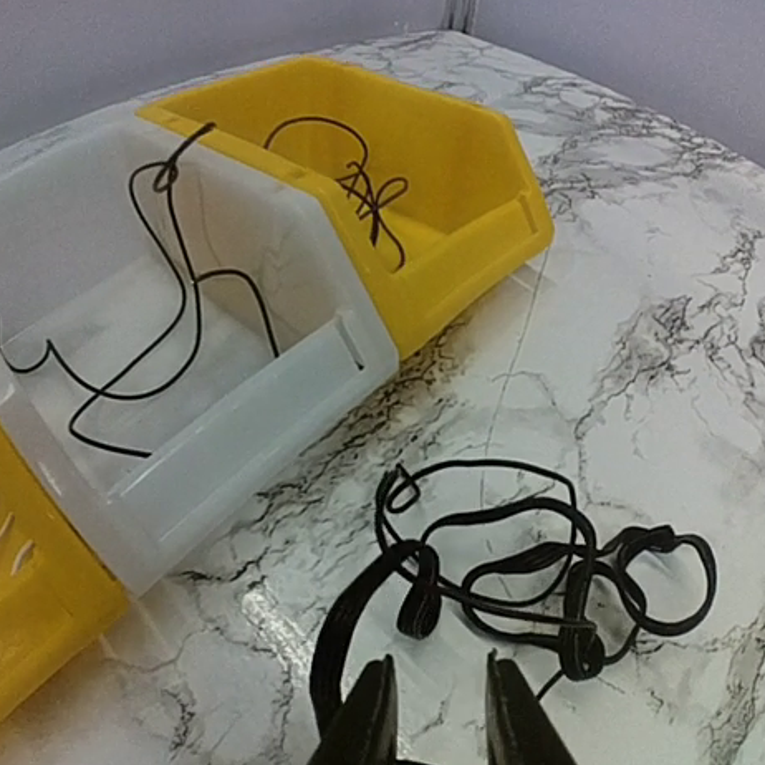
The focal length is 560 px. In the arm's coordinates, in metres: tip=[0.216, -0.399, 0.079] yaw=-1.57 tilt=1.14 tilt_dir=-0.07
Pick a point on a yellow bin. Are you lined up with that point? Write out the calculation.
Yellow bin: pixel (479, 171)
Going straight down, the gripper lands at: (413, 726)
Gap right in the picture ≈ 0.025 m
Gap up in the picture ≈ 0.235 m
Picture right, in the arm's axes = (cos(yaw), sin(yaw)) = (cos(-1.57), sin(-1.57)) = (0.001, -1.000)
Picture up, in the arm's axes = (-sin(yaw), cos(yaw)) = (1.000, 0.001)
Move = gap right * picture right + gap up * picture up = 0.025 * (0.001, -1.000) + 0.235 * (1.000, 0.001) = (0.235, -0.025) m
New position = tip + move = (0.216, -0.399) + (0.235, -0.025) = (0.451, -0.424) m
Length of the move = sqrt(0.235^2 + (-0.025)^2) = 0.236 m
Lined up (within 0.02 m)? 0.236 >= 0.02, so no
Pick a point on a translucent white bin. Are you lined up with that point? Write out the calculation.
Translucent white bin: pixel (48, 250)
Going straight down, the gripper lands at: (413, 726)
Gap right in the picture ≈ -0.180 m
Gap up in the picture ≈ 0.173 m
Picture right, in the arm's axes = (cos(yaw), sin(yaw)) = (cos(-1.57), sin(-1.57)) = (0.001, -1.000)
Picture up, in the arm's axes = (-sin(yaw), cos(yaw)) = (1.000, 0.001)
Move = gap right * picture right + gap up * picture up = -0.180 * (0.001, -1.000) + 0.173 * (1.000, 0.001) = (0.173, 0.180) m
New position = tip + move = (0.216, -0.399) + (0.173, 0.180) = (0.389, -0.219) m
Length of the move = sqrt(0.173^2 + 0.180^2) = 0.250 m
Lined up (within 0.02 m)? 0.250 >= 0.02, so no
